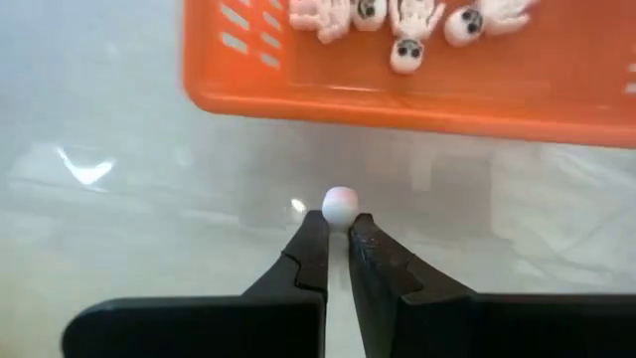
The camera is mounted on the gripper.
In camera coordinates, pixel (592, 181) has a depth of 12.7 cm.
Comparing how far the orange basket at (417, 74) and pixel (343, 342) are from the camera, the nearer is the orange basket at (417, 74).
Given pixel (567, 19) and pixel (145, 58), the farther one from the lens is pixel (145, 58).
